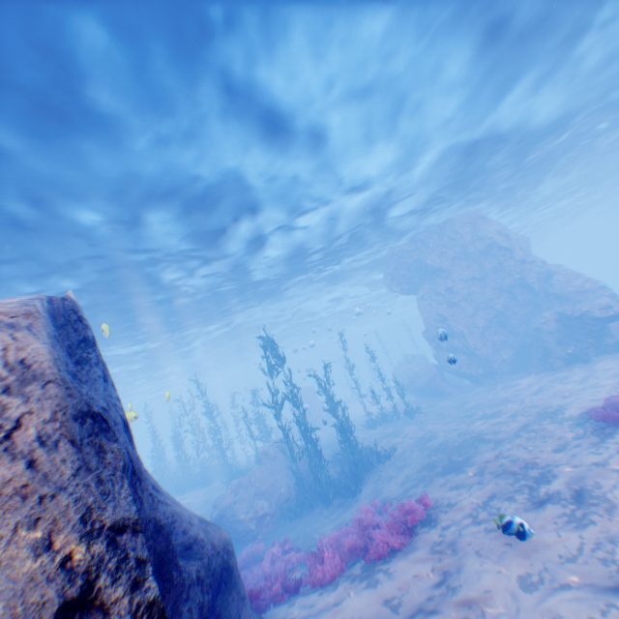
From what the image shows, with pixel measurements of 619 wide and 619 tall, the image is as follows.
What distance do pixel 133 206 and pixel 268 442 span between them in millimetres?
15371

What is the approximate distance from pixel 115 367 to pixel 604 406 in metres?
35.9

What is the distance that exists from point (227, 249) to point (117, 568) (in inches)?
664

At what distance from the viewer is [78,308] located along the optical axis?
4.52 m

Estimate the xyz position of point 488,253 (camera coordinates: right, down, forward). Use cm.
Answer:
(1325, -411, 2286)

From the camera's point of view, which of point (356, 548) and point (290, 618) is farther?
point (356, 548)

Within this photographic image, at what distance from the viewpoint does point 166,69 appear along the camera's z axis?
8.07 metres

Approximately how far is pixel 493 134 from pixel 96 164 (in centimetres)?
1836

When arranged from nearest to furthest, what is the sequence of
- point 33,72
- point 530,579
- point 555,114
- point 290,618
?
point 530,579, point 290,618, point 33,72, point 555,114

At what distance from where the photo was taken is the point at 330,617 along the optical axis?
5.49 m

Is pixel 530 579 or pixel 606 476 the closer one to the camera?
pixel 530 579

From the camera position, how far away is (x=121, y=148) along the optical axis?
31.7 ft

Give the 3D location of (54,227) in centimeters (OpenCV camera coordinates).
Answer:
(-961, -308, 1167)

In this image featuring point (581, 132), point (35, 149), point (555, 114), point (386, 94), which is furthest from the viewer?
point (581, 132)

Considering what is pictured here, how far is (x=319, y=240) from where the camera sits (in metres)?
20.7

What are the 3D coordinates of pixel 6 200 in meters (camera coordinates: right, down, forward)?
(-9.73, -3.49, 9.93)

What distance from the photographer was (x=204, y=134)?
33.7 feet

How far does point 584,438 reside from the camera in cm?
852

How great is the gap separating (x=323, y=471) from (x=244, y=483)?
5.02 metres

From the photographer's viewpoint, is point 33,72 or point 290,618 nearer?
point 290,618

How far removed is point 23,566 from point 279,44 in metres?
11.0

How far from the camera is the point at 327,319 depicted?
47438 mm

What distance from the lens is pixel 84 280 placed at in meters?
15.5
